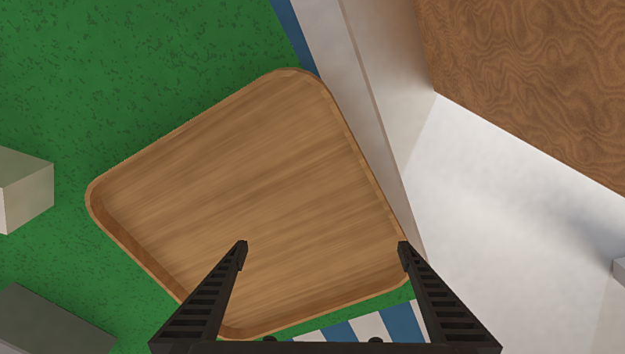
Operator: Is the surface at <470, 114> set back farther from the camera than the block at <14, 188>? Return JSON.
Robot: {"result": true}
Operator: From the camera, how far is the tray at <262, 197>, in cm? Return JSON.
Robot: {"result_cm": 17}
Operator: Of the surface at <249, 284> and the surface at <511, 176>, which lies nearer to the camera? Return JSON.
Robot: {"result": "surface at <249, 284>"}
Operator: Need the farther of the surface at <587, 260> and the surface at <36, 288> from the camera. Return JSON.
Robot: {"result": "surface at <587, 260>"}
